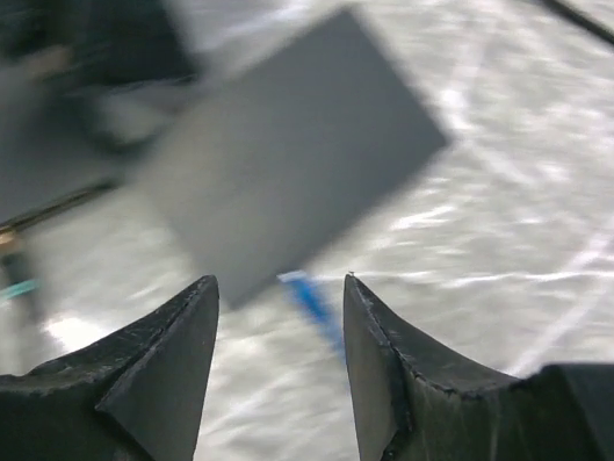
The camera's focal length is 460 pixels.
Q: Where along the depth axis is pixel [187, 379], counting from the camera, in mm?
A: 109mm.
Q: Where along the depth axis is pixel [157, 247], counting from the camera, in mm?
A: 253mm.
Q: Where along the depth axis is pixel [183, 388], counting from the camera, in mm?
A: 105mm.
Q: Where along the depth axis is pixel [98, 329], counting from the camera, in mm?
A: 244mm.
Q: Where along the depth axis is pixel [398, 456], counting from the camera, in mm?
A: 72mm.
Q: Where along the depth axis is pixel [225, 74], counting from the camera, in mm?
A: 269mm.
